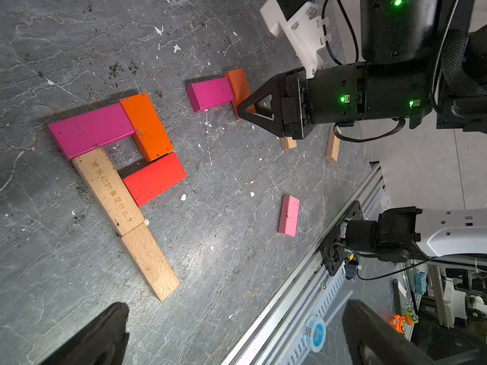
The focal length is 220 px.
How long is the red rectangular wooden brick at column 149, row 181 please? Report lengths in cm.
~5.7 centimeters
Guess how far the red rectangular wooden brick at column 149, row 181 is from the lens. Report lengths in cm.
~22.0 centimeters
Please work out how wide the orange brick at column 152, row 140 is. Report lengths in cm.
~2.7 centimeters
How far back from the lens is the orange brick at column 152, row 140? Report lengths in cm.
~22.4 centimeters
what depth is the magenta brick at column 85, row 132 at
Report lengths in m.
~0.188 meters
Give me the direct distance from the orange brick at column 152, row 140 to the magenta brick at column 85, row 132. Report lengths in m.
~0.056 meters
